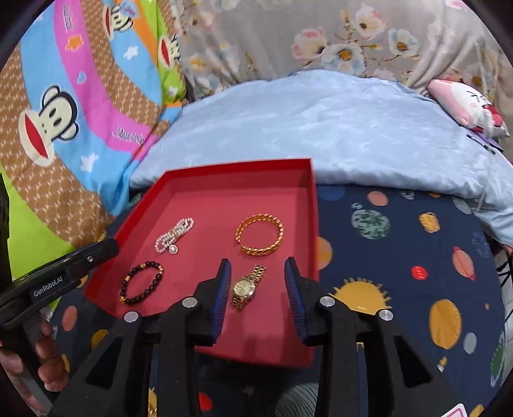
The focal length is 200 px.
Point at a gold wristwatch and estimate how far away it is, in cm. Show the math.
Position in the image: (243, 291)
Edge pixels: (236, 281), (255, 289)
Size in pixels = √((255 - 236)² + (289 - 281)²) = 21 px
True size ≈ 1.9 cm
Depth = focal length · true size / size in pixels = 200 · 1.9 / 21 = 18.1 cm
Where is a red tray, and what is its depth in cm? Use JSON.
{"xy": [218, 196], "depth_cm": 30.6}
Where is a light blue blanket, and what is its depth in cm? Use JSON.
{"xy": [371, 131], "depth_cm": 34.0}
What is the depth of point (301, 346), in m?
0.139
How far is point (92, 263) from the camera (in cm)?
12.1
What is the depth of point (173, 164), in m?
0.353
